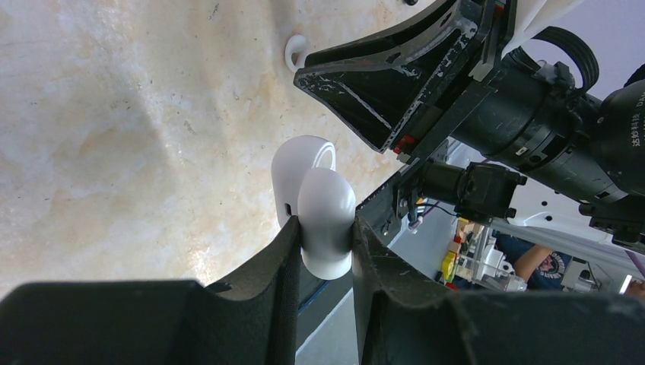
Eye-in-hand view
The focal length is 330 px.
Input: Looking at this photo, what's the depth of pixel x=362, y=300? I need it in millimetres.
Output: 97 millimetres
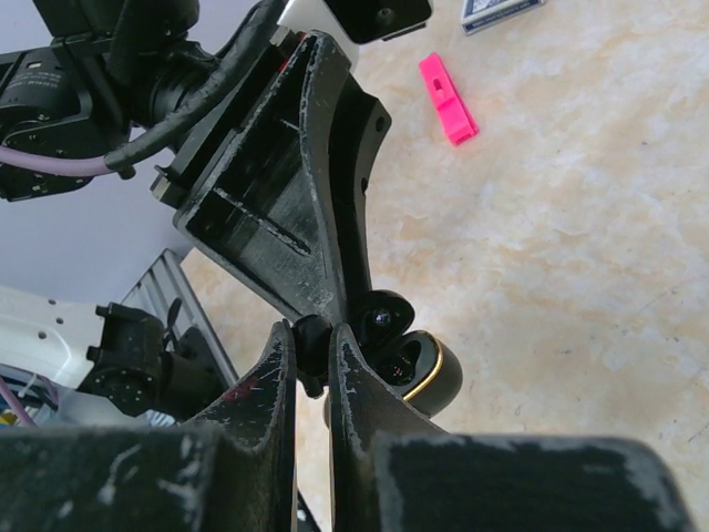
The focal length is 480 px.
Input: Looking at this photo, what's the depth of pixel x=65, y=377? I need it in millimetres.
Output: 408 millimetres
